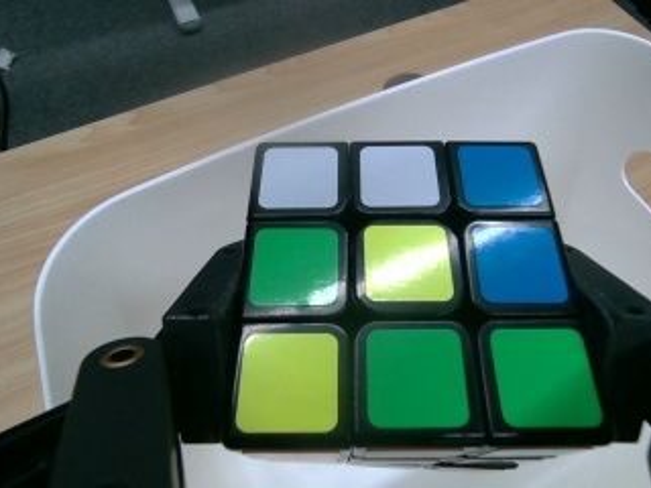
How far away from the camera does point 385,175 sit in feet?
0.298

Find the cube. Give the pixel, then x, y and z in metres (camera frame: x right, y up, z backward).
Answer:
(409, 291), at (0.015, -0.008, -0.078)

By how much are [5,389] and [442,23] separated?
0.447m

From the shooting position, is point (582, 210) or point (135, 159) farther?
point (135, 159)

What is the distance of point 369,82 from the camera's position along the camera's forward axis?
1.247ft

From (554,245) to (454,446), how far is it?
0.042 metres

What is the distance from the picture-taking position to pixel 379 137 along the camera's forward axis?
18.4 cm

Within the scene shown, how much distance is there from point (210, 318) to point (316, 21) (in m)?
1.523

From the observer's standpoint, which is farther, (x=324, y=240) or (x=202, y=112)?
(x=202, y=112)

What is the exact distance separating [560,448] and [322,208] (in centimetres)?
5.7

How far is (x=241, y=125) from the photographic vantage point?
359 millimetres

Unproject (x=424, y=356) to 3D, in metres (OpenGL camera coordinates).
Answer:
(0.016, -0.019, -0.072)

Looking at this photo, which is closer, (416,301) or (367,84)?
(416,301)

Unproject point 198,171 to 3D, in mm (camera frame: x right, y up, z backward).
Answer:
(-44, 25, -156)

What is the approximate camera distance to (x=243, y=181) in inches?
6.71

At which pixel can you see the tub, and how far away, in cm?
(629, 112), 19.8 cm

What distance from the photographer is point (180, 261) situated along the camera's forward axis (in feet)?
0.607

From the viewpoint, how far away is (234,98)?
1.223ft

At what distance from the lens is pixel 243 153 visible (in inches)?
6.31
